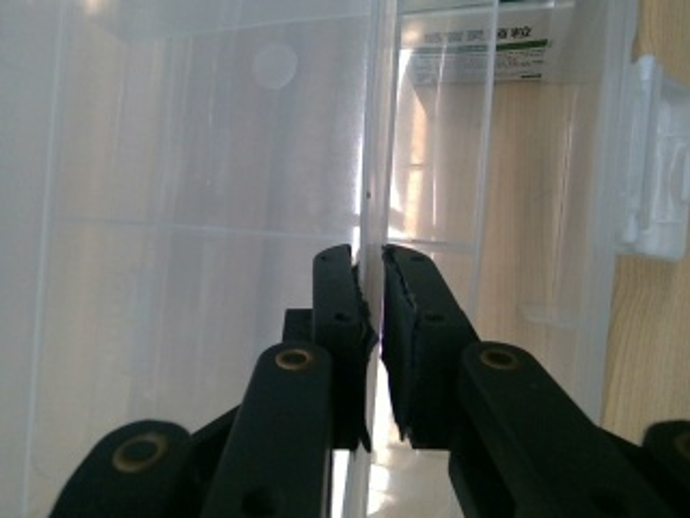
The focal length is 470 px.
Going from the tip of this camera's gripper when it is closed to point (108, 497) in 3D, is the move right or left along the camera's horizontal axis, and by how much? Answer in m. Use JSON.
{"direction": "left", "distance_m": 0.029}

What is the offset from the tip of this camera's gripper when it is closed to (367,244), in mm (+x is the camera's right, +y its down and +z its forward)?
(3, -11, 15)

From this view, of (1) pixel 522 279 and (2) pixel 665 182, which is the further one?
(1) pixel 522 279

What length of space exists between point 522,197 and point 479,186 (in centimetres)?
2.3

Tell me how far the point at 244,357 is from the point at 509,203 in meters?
0.164

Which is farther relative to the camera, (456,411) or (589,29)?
(589,29)

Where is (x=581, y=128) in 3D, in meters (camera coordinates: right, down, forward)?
(0.123, -0.068, 0.251)

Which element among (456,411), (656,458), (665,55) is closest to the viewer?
(656,458)

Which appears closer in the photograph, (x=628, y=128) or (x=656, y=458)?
(x=656, y=458)

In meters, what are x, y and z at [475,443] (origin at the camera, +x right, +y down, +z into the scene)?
(0.020, 0.029, 0.074)

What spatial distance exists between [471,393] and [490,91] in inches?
8.94

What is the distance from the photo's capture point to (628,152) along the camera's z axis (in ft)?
0.515

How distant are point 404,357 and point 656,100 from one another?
0.437 feet

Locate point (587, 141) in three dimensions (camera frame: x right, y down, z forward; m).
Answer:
(0.126, -0.061, 0.250)

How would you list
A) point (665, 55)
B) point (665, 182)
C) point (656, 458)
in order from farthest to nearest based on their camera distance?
point (665, 55) → point (665, 182) → point (656, 458)

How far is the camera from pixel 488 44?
0.717 ft

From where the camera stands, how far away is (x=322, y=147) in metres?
0.200

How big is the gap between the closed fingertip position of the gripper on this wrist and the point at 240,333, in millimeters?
111

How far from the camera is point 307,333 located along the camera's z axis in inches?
3.63

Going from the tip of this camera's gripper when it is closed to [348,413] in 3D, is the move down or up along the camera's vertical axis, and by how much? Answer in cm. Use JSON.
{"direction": "down", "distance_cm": 2.0}

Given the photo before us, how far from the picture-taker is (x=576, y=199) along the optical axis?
25.1cm

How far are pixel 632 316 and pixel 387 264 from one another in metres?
0.188

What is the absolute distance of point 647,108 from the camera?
0.156m

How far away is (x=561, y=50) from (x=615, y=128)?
0.274 feet

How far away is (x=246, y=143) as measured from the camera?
208 mm

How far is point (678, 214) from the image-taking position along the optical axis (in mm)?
192

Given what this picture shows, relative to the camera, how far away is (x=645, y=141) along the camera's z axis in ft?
0.512
